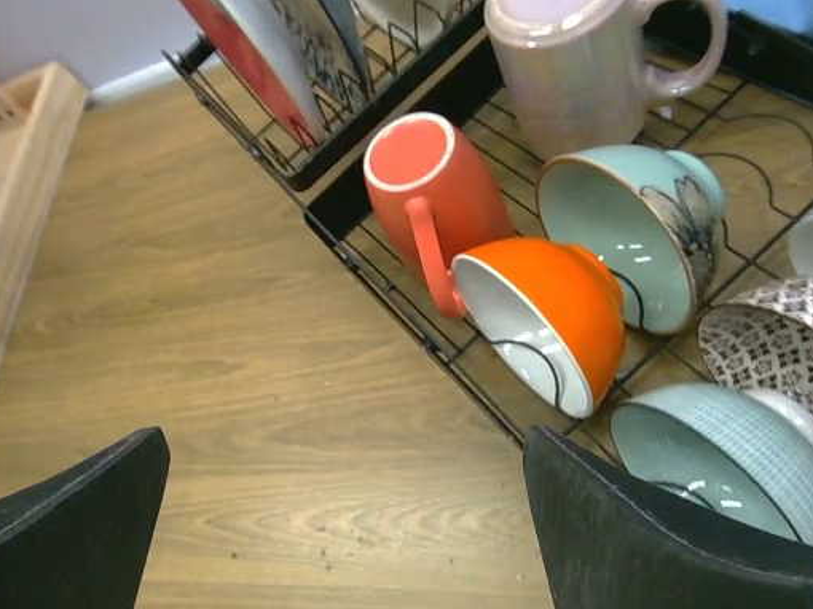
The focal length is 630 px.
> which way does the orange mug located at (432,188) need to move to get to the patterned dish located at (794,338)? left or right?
right
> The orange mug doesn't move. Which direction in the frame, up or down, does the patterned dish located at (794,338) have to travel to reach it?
up
